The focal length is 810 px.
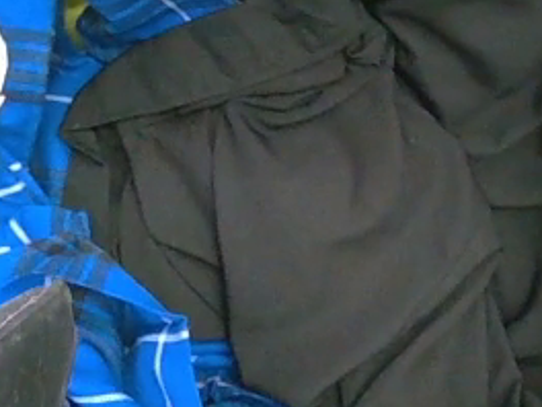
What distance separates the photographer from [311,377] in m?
0.417

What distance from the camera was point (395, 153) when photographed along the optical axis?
0.403m

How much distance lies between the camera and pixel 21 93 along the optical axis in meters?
0.413

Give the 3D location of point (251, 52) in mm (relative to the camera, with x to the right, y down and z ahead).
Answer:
(-10, -77, 413)

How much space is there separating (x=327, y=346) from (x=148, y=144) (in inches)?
5.72

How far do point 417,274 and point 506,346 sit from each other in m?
0.060

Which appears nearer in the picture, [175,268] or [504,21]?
[504,21]

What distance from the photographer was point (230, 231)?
0.419m

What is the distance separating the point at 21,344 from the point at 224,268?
0.300m

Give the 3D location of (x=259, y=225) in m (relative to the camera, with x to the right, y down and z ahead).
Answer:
(-0.005, 0.011, 0.415)

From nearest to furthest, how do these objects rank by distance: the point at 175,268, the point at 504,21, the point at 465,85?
the point at 504,21
the point at 465,85
the point at 175,268

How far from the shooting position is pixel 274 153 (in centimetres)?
41.8

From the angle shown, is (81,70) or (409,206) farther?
(81,70)

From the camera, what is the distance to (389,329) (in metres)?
0.408

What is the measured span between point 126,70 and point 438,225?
0.190 metres

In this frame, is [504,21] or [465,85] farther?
[465,85]

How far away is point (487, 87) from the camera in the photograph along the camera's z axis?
0.391m

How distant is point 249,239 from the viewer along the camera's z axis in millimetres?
417

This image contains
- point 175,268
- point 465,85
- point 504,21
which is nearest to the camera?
point 504,21

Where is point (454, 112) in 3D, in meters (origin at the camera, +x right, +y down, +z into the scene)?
(0.094, -0.046, 0.406)

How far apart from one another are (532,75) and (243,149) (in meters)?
0.150

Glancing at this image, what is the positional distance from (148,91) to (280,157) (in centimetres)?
8.4

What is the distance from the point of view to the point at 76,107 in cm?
46.0
